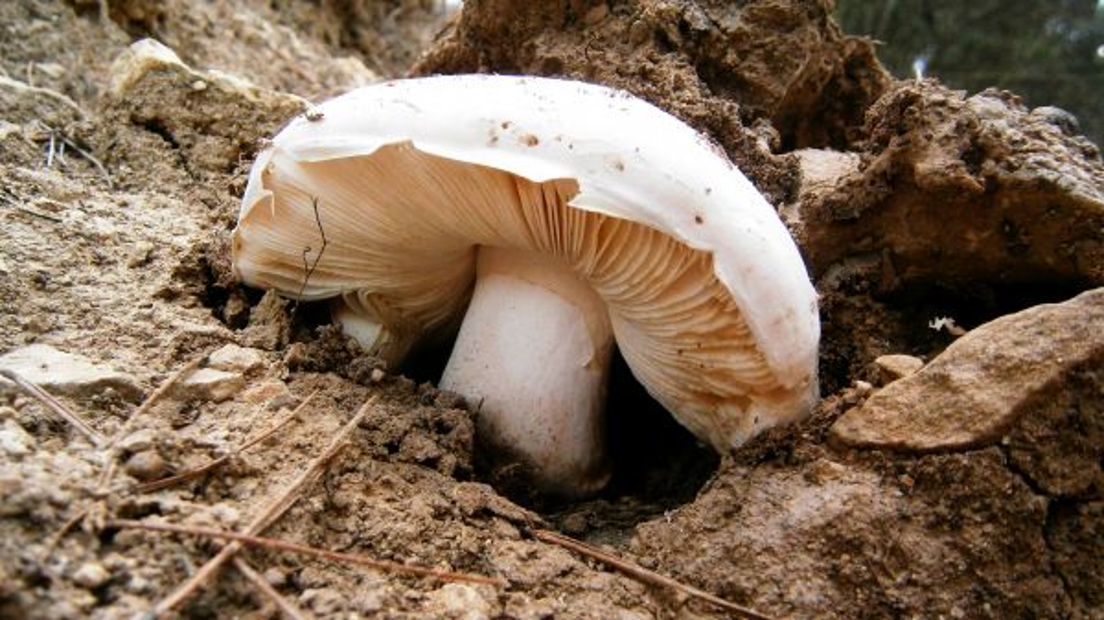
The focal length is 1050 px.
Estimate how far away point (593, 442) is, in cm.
21.6
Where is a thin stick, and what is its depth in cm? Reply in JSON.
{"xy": [306, 552], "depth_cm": 14.9}
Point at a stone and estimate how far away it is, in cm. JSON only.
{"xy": [210, 385], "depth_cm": 17.9}
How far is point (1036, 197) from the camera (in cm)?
18.9
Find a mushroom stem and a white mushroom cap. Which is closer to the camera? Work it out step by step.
Mushroom stem: at (536, 370), depth ~ 20.7 cm
White mushroom cap: at (549, 203), depth ~ 17.4 cm
Depths: 17.4 < 20.7
Closer to the camera: white mushroom cap
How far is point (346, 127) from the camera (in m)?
0.170
